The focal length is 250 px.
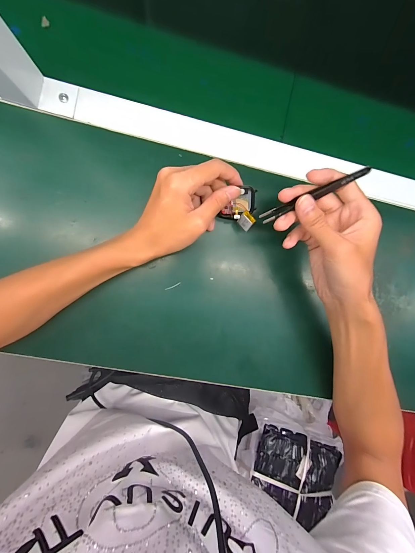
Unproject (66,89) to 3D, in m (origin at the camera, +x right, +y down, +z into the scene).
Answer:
(-0.170, -0.225, 0.301)

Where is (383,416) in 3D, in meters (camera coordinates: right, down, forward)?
(0.215, 0.172, 0.307)

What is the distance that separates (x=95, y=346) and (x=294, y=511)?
0.74 m

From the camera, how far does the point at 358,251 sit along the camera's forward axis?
0.807 feet

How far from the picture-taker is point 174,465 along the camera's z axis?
28.2 centimetres

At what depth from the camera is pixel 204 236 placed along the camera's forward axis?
0.33 meters

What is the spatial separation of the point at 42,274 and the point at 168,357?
183 mm

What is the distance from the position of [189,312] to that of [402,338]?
0.34 m

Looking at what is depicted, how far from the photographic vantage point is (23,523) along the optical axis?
205 millimetres

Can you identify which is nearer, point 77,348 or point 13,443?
point 77,348

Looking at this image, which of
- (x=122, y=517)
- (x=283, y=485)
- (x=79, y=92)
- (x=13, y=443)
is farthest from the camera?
(x=13, y=443)

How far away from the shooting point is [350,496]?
10.74 inches

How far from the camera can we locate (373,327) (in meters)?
0.27

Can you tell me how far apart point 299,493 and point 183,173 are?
86.3 centimetres

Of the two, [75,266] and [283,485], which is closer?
[75,266]

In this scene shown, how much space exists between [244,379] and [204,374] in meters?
0.06

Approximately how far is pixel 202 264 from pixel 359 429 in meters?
0.29

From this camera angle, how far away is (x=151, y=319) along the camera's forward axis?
33.4cm

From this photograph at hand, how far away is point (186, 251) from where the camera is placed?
1.096ft

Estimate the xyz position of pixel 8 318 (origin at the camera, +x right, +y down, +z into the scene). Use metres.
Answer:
(-0.202, 0.043, 0.255)

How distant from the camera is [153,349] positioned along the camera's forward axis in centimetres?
33.7

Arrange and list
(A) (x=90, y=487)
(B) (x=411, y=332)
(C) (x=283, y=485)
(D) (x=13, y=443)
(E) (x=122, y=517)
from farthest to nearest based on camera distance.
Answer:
(D) (x=13, y=443)
(C) (x=283, y=485)
(B) (x=411, y=332)
(A) (x=90, y=487)
(E) (x=122, y=517)

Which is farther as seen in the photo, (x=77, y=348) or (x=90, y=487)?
(x=77, y=348)
